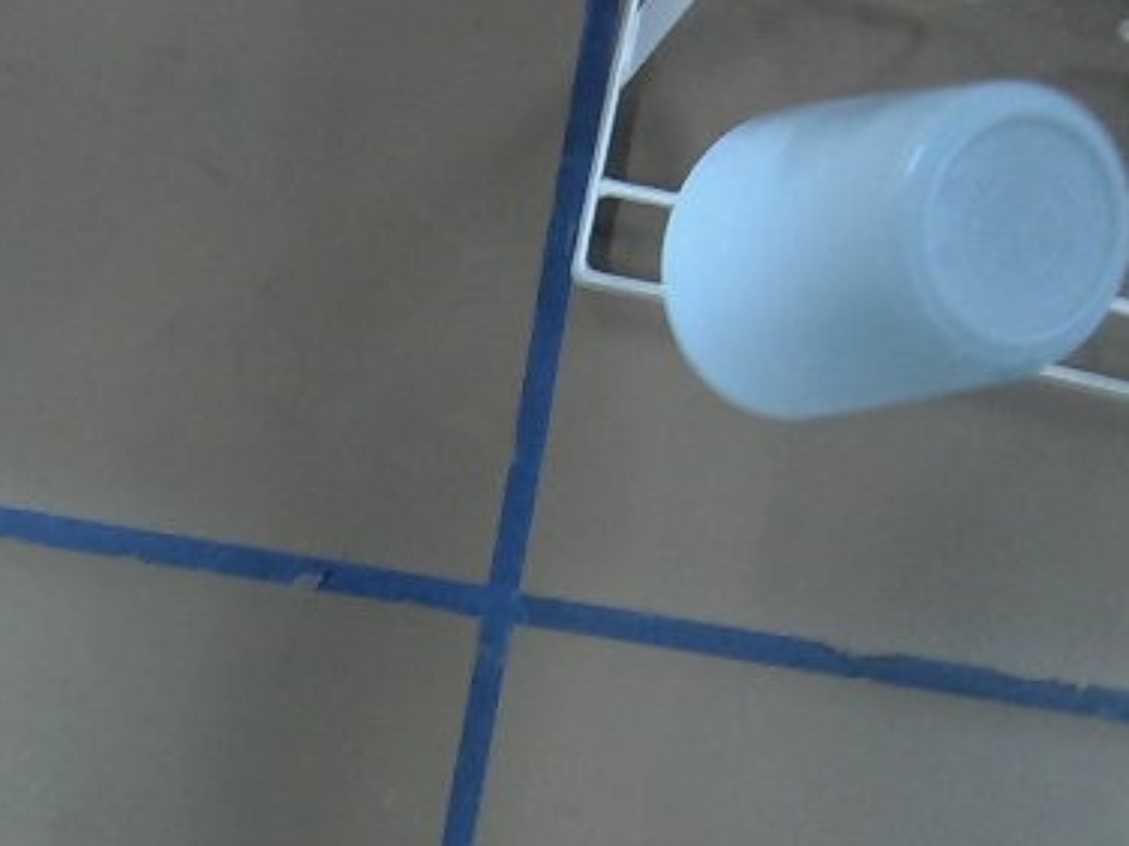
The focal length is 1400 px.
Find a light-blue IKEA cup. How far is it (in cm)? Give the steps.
Location: (869, 250)
Edges: (872, 98), (922, 397)
Apparent size = sqrt((922 - 872)^2 + (397 - 98)^2) = 303 px
Physical size: about 6.4 cm
Distance = focal length * physical size / apparent size = 1400 * 6.4 / 303 = 29.6 cm
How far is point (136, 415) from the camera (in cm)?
42.8
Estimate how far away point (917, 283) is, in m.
0.271
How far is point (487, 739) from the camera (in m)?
0.439
